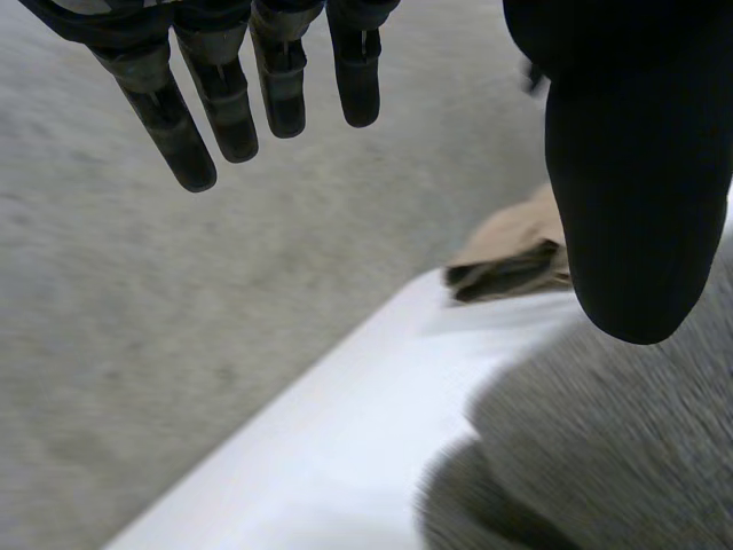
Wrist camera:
The actual distance between point (397, 444) and point (348, 424) is close to 9.2 cm.
Point (369, 351) lies at roughly 62.6 cm from the camera.
Looking through the camera, point (397, 444) is about 36.2 cm away.
Taking depth into account, point (404, 136) and point (369, 351) are 55.8 cm apart.
From the look of it, point (348, 424) is 44.2 cm from the camera.
Measured from the camera, the farther of point (46, 355) and point (404, 136) is point (404, 136).
From the lens, point (525, 124) is about 141.0 cm away.
